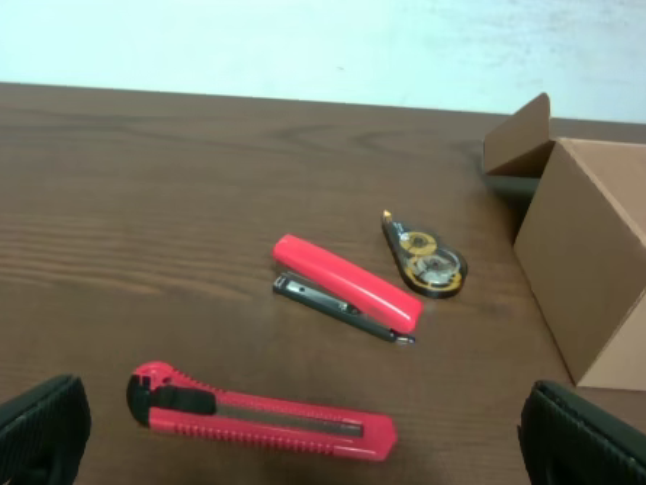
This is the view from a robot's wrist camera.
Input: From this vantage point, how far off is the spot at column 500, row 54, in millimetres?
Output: 561 millimeters
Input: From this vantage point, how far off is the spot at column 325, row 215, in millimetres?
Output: 408 millimeters
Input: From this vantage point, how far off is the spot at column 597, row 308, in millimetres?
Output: 273 millimeters
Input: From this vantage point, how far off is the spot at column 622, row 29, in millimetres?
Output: 544 millimeters
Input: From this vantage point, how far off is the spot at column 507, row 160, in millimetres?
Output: 419 millimeters
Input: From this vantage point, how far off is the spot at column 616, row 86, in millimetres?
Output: 586 millimeters
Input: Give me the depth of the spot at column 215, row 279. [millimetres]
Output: 336 millimeters
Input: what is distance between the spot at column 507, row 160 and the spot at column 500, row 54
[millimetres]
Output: 212 millimeters
